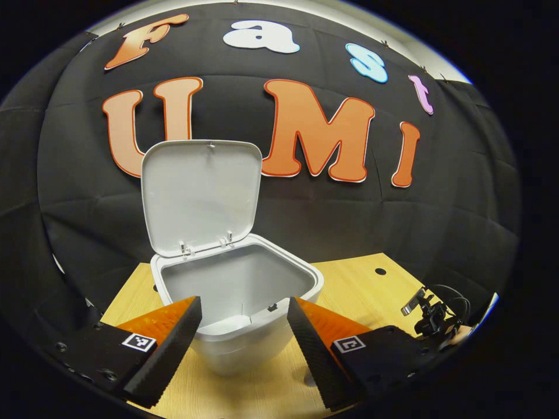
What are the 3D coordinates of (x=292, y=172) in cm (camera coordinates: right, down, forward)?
(3.8, -11.9, 52.3)

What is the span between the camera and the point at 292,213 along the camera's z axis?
60.0cm

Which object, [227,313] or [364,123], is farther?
[364,123]

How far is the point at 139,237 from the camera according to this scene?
508mm

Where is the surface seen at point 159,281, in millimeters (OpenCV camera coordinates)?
(-164, 116, 204)

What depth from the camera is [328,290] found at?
2.027ft

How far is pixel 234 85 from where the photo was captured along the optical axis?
37.9cm

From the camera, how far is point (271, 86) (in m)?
0.40

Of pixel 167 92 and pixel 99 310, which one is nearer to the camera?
pixel 167 92

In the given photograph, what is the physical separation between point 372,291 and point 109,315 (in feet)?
3.05

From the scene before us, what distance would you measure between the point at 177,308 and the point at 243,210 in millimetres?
270

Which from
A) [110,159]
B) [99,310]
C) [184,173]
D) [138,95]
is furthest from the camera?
[99,310]

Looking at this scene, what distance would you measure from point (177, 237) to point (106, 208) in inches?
15.74

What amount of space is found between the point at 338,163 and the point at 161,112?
1.749 feet

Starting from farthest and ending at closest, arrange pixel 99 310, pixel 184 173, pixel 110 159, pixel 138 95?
pixel 99 310, pixel 110 159, pixel 138 95, pixel 184 173

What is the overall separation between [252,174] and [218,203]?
3.50 inches

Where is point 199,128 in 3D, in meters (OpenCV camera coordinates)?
(-0.191, -0.238, 0.400)

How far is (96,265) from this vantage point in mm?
436

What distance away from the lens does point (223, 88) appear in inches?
14.79

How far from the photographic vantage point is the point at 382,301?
21.36 inches

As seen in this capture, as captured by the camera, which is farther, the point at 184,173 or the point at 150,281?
the point at 150,281

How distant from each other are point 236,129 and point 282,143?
0.13 meters

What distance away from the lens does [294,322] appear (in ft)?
0.39
